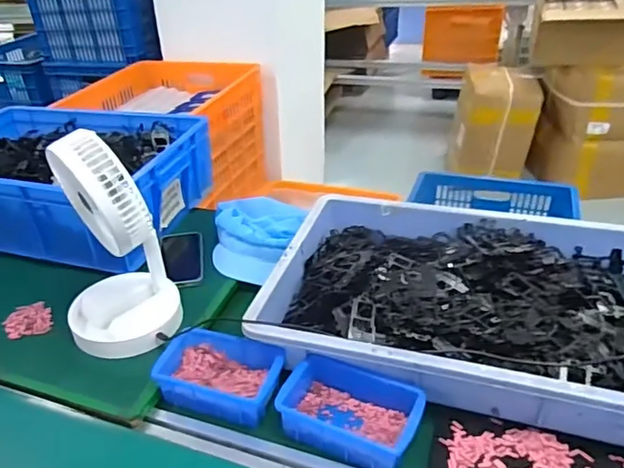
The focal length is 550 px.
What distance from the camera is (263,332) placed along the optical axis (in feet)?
2.20

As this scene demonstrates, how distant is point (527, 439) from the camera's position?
62.1cm

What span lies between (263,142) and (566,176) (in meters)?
1.46

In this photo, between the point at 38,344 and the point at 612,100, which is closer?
the point at 38,344

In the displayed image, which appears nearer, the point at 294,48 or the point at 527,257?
the point at 527,257

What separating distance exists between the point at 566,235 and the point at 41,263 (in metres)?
0.85

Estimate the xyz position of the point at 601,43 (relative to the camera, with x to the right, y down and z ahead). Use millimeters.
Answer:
(1078, -715, 2330)

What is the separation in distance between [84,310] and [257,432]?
1.056 ft

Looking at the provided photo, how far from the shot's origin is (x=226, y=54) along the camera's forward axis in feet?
6.40

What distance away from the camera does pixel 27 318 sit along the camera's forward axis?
2.482 feet

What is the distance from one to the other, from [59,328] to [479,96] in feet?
7.42

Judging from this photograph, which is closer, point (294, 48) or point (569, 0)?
point (294, 48)

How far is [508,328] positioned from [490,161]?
208.4 cm

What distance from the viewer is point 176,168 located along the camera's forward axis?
3.127ft

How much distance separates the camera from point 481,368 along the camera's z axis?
609 millimetres

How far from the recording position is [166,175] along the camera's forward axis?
0.91m

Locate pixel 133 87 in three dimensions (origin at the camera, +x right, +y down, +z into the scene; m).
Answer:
(-0.573, -0.462, 1.718)

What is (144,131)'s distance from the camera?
1036mm

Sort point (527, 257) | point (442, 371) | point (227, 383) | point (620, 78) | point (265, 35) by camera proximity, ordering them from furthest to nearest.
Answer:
point (620, 78)
point (265, 35)
point (527, 257)
point (227, 383)
point (442, 371)

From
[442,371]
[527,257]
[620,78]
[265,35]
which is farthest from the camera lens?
[620,78]

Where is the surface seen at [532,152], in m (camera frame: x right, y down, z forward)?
(0.972, -0.357, 2.687)

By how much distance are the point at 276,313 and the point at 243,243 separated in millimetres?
166

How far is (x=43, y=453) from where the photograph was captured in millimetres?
616
